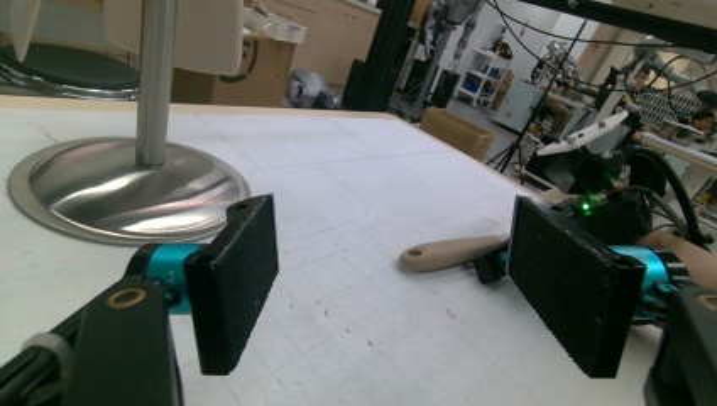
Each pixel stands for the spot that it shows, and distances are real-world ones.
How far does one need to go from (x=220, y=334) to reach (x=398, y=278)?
211mm

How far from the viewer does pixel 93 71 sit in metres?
0.978

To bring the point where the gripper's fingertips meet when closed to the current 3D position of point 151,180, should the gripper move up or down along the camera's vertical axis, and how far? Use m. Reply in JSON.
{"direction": "up", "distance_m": 0.023}

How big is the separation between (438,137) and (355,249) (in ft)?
6.939

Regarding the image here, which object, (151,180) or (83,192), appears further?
(151,180)

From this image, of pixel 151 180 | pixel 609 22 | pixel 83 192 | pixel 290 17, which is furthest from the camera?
pixel 290 17

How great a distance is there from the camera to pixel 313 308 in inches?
8.59

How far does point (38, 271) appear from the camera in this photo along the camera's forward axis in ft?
0.585

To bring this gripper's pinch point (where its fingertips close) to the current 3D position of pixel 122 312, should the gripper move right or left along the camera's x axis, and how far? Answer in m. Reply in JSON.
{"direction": "left", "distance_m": 0.049}

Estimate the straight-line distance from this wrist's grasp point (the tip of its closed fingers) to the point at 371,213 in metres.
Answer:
0.232

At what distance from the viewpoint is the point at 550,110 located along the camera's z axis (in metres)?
4.636

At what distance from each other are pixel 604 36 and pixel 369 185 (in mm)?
6611

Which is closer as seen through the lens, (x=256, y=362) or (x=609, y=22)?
(x=256, y=362)

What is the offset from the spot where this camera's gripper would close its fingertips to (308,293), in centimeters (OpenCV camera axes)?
(-4.1, 4.9, 11.5)

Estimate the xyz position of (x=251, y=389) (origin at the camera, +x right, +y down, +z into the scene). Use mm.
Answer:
(-48, 84, 164)

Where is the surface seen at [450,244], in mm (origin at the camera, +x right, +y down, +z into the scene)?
(76, 35, 305)

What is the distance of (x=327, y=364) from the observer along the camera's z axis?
0.188 meters

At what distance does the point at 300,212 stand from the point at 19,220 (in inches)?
6.84

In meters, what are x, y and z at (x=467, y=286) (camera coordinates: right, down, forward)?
(0.087, 0.067, 0.293)

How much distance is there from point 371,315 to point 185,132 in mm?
261

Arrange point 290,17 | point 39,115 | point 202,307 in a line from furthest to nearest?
point 290,17 → point 39,115 → point 202,307

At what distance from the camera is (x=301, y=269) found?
0.244 m

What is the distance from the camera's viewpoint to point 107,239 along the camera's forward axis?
8.24 inches

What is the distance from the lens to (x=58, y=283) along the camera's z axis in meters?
0.177

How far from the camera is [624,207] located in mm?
267

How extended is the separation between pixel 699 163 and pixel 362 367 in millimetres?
2838

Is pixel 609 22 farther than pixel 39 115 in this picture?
Yes
